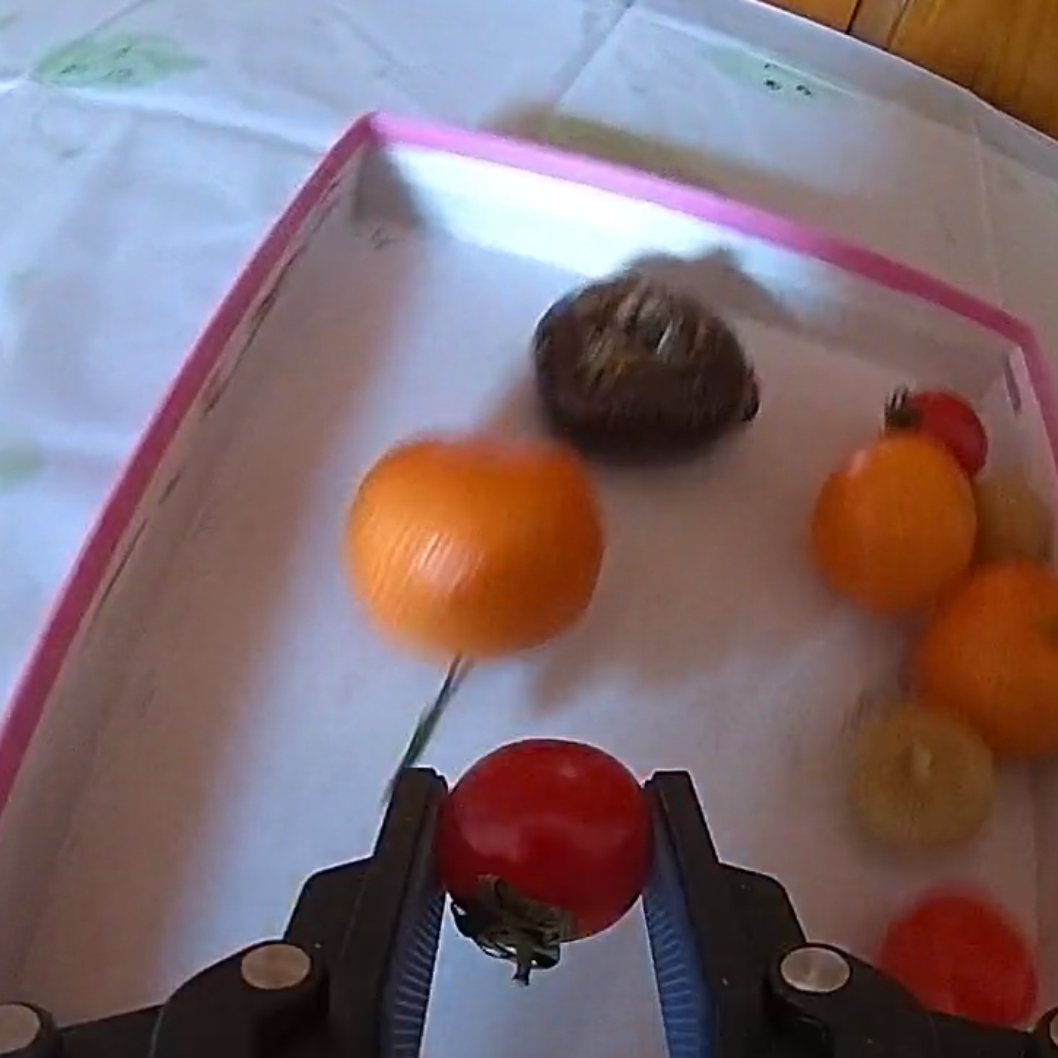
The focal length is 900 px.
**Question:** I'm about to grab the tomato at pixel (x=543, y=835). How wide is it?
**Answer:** about 27 millimetres

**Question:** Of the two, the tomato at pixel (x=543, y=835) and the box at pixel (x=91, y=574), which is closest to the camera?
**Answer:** the tomato

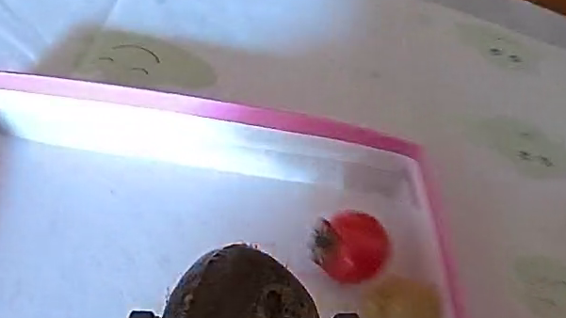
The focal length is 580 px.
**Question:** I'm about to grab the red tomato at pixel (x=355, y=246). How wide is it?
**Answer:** about 27 millimetres

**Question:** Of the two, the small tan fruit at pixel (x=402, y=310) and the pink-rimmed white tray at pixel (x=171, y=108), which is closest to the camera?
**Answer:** the small tan fruit

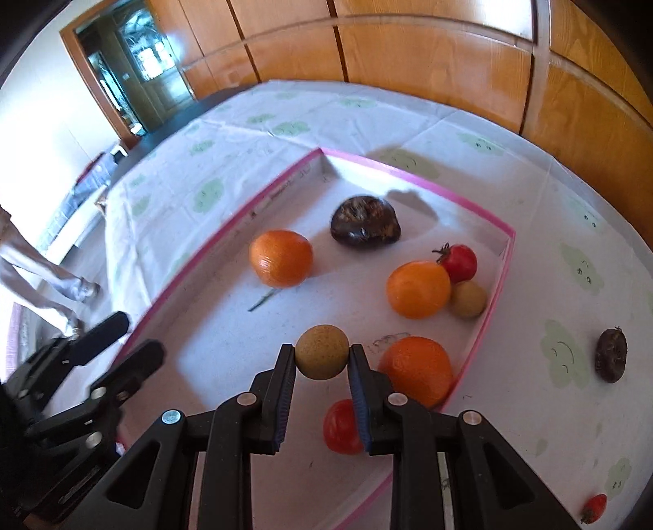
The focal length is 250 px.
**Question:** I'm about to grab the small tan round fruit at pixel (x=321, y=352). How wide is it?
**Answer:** about 25 millimetres

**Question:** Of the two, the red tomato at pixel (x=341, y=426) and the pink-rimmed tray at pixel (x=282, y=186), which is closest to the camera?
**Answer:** the red tomato

